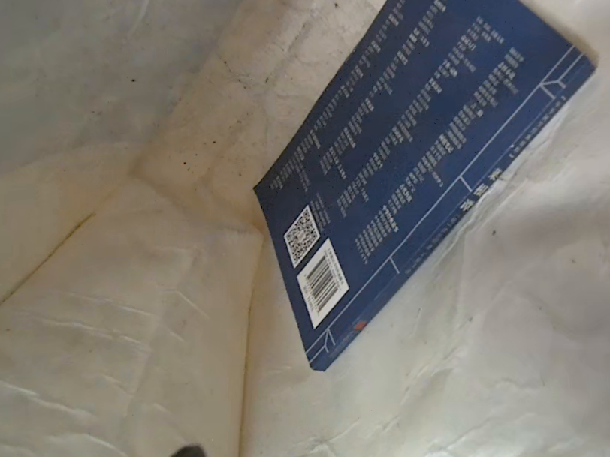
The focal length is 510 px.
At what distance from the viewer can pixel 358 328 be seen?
24.3 cm

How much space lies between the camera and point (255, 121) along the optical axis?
12.09 inches

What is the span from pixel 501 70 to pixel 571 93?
34mm

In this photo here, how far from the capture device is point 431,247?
216 millimetres

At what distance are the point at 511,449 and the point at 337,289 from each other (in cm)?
11.5

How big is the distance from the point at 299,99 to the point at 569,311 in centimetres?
19.6

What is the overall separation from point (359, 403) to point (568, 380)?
10.1 centimetres

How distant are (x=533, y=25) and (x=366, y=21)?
0.355ft

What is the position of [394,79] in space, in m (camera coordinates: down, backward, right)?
(-0.072, -0.251, 0.047)

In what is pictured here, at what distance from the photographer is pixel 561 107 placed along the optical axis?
0.569ft

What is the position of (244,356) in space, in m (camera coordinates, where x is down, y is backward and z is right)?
(0.064, -0.292, -0.029)

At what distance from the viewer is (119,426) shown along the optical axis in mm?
218

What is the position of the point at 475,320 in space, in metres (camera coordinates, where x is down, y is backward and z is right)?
(0.033, -0.188, 0.067)

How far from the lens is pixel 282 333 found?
28.9 centimetres

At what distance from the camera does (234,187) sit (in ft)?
1.052

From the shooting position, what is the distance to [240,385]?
0.910 ft

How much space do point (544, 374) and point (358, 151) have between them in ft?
0.472

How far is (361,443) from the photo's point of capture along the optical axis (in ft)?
0.734
